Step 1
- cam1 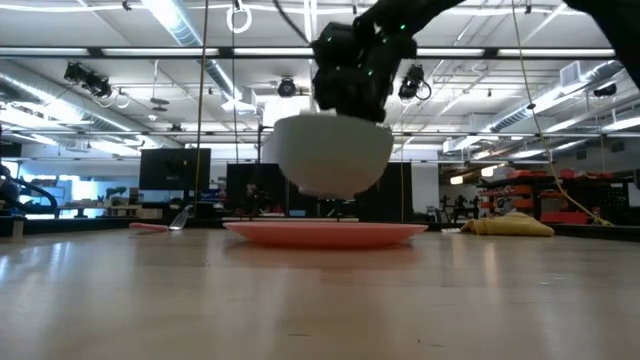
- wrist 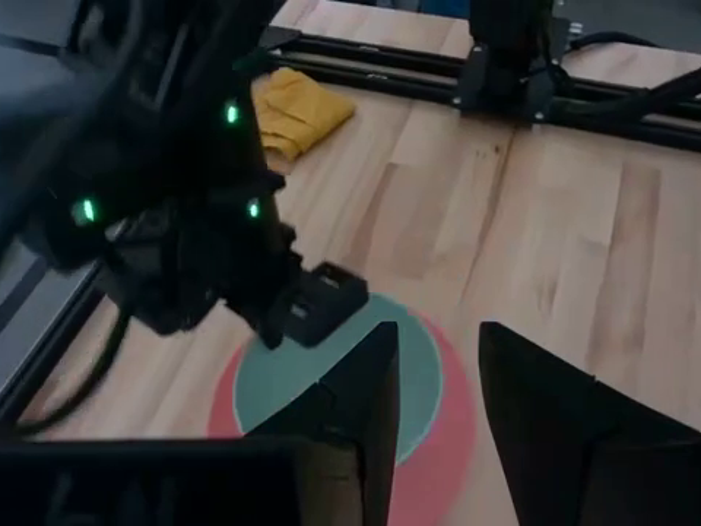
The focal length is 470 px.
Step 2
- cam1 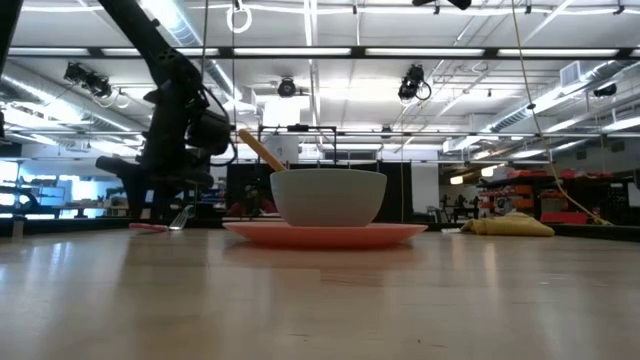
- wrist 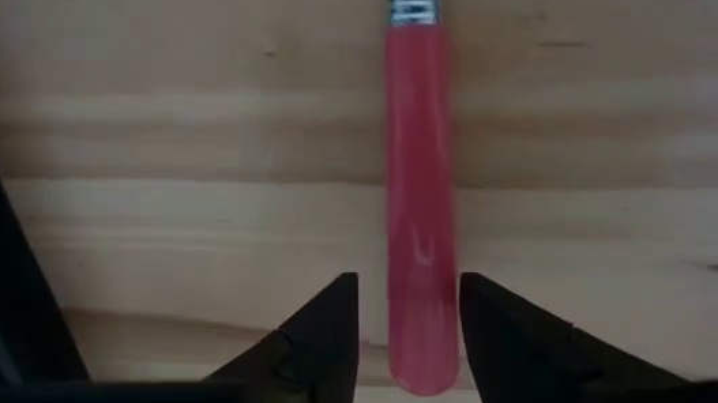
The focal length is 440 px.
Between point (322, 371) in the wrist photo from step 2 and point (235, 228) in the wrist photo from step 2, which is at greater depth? Probably point (235, 228) in the wrist photo from step 2.
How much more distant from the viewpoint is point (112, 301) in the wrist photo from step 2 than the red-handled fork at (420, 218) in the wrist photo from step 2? 44 mm, approximately.
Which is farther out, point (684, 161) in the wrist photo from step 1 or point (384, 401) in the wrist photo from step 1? Point (684, 161) in the wrist photo from step 1 sits farther back.
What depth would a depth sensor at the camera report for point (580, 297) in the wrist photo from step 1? Estimated at 476 mm.
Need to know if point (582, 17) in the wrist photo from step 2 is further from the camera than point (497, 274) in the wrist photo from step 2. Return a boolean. false
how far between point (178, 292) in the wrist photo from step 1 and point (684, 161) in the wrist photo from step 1 About 593 mm, straight-line.
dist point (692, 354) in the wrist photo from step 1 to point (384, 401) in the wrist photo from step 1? Around 491 mm, point to point.
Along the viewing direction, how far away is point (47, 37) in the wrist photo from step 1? 2547 mm from the camera.
